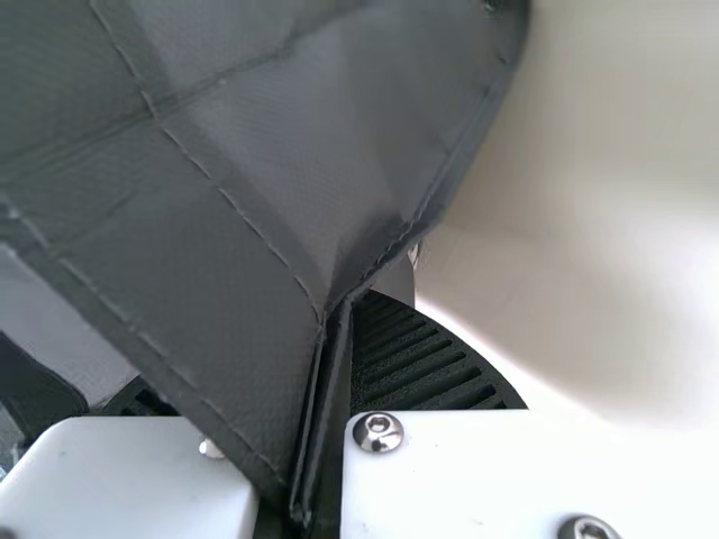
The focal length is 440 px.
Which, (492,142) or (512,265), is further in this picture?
(492,142)

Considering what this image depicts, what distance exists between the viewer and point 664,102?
0.260m

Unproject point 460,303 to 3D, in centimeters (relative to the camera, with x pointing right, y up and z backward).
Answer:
(7.1, -2.5, -31.7)

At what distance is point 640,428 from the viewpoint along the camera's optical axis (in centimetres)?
22.4

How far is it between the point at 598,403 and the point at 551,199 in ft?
0.429

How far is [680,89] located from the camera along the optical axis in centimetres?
25.5

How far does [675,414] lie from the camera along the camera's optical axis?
0.708 ft

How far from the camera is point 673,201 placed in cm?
24.2

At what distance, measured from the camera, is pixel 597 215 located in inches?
10.57

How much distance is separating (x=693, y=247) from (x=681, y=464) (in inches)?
4.30

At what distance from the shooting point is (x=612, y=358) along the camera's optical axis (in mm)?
241

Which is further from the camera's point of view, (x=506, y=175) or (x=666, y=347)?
(x=506, y=175)

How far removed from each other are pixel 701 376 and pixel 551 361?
0.238ft

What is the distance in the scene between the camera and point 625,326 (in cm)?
24.2

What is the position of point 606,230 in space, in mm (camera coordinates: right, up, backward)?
(147, 23, -262)

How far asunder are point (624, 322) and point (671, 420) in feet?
0.174

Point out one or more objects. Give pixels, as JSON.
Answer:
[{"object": "bag", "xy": [270, 157]}]

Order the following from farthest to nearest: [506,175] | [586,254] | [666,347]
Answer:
[506,175] > [586,254] > [666,347]
